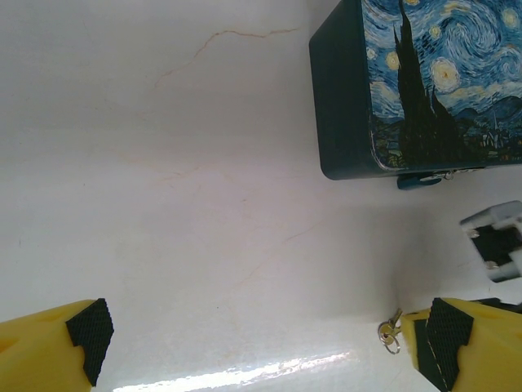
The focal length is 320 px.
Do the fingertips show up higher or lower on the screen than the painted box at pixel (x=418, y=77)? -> lower
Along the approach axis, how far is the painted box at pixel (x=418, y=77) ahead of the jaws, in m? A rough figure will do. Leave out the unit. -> 0.15
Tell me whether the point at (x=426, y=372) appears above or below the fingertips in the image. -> below
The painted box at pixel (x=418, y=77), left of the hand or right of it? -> right
